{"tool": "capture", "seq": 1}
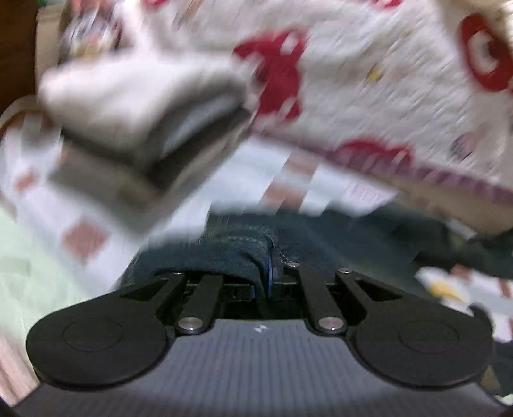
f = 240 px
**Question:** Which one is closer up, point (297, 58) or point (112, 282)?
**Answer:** Point (112, 282)

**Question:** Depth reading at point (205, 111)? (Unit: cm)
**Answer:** Approximately 31.9 centimetres

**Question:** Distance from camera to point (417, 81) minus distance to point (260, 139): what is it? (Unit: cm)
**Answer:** Approximately -20.0 centimetres

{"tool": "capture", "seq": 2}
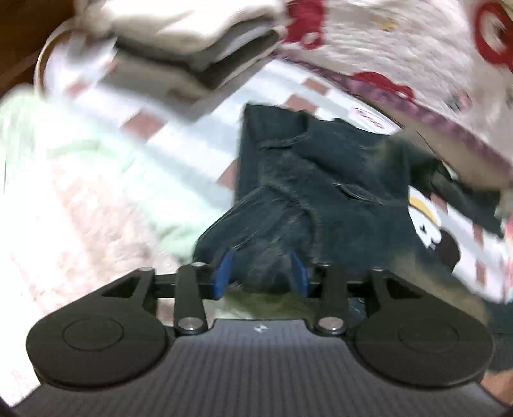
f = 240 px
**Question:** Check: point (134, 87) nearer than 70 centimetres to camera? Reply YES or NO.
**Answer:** YES

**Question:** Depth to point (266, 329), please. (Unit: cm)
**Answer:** Approximately 6.0 centimetres

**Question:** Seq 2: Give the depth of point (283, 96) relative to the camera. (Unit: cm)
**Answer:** Approximately 47.6 centimetres

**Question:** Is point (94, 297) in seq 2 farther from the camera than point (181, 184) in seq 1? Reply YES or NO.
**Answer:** NO

